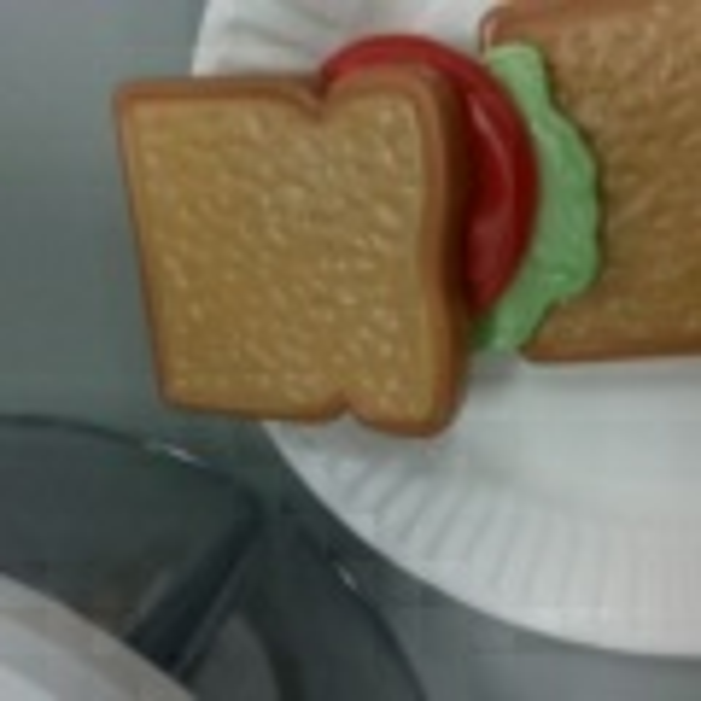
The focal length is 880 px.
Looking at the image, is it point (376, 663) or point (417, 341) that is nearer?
point (417, 341)

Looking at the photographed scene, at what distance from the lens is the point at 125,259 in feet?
0.845

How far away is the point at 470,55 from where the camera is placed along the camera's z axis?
20.5 cm

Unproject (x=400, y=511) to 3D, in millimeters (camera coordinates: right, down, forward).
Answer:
(6, 36, 238)

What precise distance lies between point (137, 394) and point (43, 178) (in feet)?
0.221

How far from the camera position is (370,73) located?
18.3 cm

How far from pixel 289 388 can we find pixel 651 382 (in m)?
0.090

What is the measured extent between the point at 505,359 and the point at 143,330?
0.108 m

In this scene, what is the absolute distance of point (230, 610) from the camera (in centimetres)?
25.3

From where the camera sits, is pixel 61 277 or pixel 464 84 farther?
pixel 61 277

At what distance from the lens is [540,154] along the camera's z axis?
19.1 cm

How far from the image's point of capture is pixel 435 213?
0.187 meters

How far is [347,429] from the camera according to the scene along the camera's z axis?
0.237 m

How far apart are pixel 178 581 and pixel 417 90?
13.8 centimetres

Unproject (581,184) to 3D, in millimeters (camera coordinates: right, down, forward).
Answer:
(43, -42, 191)

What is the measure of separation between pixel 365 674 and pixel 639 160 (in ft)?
0.580

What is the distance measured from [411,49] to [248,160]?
0.141 ft

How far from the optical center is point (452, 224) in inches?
7.51

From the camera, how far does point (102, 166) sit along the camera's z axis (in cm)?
25.0

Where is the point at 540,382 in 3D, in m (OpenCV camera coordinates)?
(0.042, 0.001, 0.230)
